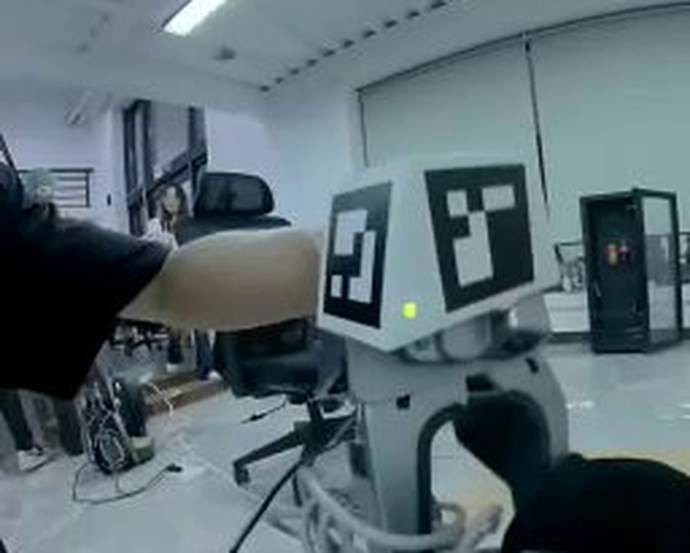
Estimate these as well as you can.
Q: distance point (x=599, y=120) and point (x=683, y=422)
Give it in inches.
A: Straight line: 92.5 in.
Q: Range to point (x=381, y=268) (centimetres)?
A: The camera is 13.9 cm from point (x=381, y=268).
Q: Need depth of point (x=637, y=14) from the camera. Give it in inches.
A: The camera is 90.5 in from point (x=637, y=14).
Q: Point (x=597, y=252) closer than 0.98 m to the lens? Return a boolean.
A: False
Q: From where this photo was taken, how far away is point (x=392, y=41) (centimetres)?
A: Point (x=392, y=41) sits about 356.8 cm away.
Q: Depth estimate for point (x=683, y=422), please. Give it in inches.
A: Maybe 41.5 in.
